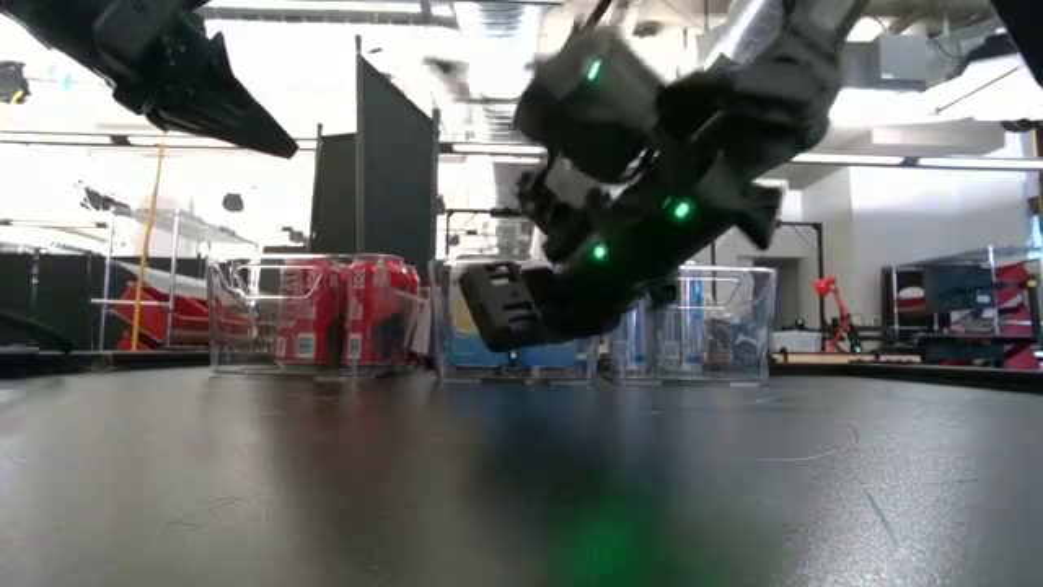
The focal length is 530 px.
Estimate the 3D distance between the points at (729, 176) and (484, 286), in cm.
14.8
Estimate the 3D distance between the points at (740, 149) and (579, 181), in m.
0.120
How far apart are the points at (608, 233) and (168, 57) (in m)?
0.267
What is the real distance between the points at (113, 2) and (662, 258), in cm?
29.6
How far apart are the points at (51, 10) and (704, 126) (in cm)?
36.6
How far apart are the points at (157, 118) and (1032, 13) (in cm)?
60.6
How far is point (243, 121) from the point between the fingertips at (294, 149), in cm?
3.6
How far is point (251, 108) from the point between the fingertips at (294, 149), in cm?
3.7
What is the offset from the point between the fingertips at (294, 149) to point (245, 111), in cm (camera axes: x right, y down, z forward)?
-1.8, -1.6, -2.9
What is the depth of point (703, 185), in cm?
27.7
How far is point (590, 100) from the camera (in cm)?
28.1
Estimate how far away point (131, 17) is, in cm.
24.3
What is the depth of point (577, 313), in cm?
36.0
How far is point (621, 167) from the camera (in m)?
0.298
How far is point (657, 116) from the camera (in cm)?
28.5
